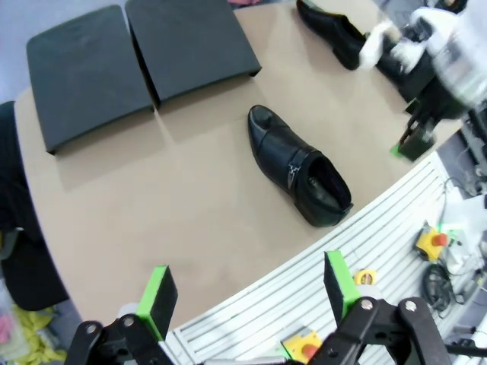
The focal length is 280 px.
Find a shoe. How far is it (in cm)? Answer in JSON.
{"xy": [294, 165], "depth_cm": 46.5}
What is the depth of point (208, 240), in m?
0.476
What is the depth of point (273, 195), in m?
0.524
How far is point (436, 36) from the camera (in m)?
0.211
